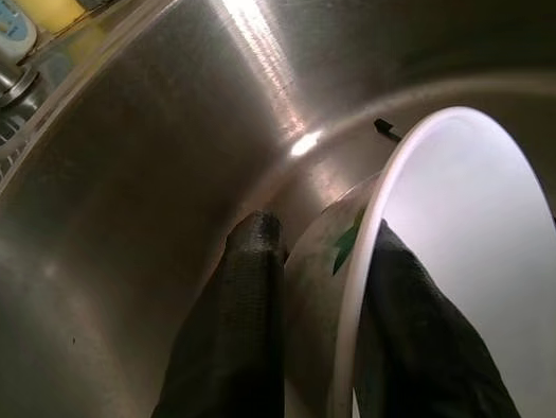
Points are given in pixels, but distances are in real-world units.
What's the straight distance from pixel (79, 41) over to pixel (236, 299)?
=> 32.1 centimetres or so.
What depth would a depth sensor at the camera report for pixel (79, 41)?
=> Looks like 31.6 centimetres.
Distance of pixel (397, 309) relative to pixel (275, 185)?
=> Around 25.8 centimetres, point to point.
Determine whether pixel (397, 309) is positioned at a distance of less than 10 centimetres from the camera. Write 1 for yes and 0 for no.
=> 1
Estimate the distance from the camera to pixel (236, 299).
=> 6.5 centimetres from the camera.
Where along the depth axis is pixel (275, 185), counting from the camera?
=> Approximately 32.0 centimetres.
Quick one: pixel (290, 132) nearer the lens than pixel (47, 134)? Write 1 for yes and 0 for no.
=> 0
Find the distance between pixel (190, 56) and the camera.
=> Around 27.6 centimetres.
